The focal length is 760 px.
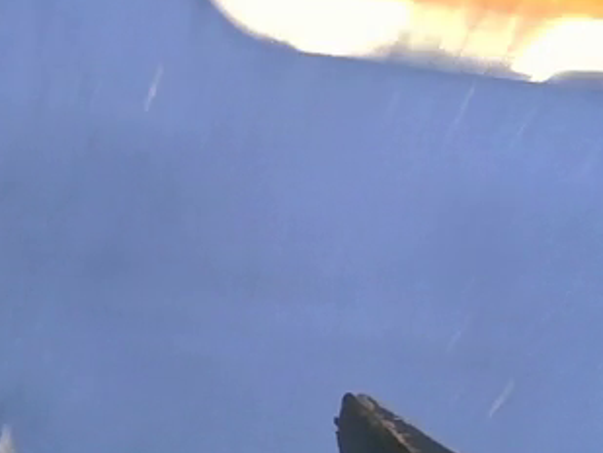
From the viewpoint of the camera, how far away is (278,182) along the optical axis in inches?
9.91

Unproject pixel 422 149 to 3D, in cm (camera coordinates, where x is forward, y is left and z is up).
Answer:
(25.6, -3.8, 2.4)

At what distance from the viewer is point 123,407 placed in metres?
0.252

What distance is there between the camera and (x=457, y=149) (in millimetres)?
257

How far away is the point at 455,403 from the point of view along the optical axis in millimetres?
262

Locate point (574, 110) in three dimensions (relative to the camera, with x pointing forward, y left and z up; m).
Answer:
(0.259, -0.086, 0.036)

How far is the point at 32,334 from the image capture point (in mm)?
248

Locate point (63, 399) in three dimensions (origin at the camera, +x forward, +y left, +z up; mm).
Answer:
(251, 82, -59)

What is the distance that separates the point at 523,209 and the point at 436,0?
0.072 metres

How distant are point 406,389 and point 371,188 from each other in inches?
2.70

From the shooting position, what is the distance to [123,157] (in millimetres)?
246

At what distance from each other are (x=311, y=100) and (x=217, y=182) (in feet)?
0.130

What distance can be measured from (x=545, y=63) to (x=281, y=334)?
12.0cm

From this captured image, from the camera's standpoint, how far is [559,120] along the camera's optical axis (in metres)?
0.259

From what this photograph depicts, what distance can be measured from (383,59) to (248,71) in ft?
0.140

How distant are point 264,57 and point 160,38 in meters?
0.034

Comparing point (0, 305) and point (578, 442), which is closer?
point (0, 305)

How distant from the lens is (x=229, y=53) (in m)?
0.246

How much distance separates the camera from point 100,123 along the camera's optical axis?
0.801 ft

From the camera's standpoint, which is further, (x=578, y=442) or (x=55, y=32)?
(x=578, y=442)
